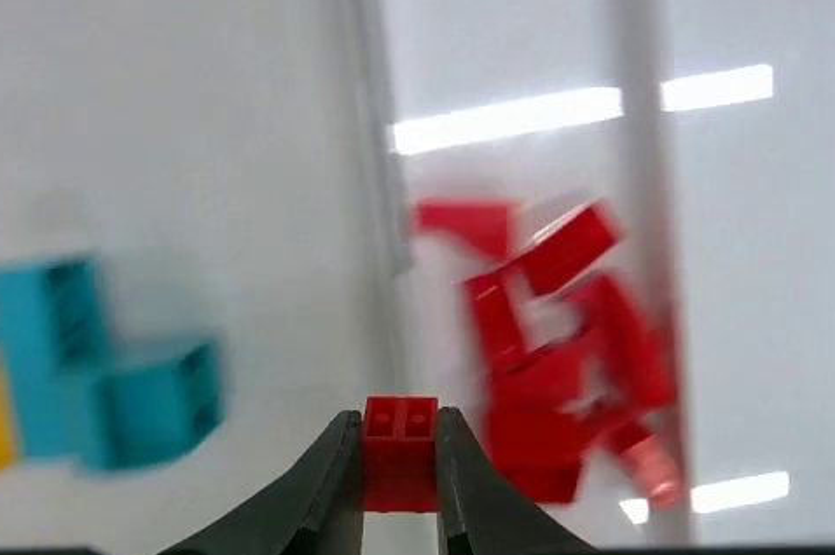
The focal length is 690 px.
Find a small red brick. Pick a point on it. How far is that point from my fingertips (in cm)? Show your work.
Where the fingertips would meet: at (401, 424), depth: about 14.9 cm
Small red brick: at (400, 458), depth: about 14.4 cm
Forward = object depth - fingertip depth = 14.4 - 14.9 = -0.5 cm
Right of the fingertips: about 0.0 cm
Down from the fingertips: about 0.6 cm
Total distance = sqrt(forward^2 + right^2 + down^2) = sqrt((-0.5)^2 + 0.0^2 + 0.6^2) = 0.8 cm
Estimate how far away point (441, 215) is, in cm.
22.0
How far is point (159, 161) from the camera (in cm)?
24.3
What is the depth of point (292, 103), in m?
0.236
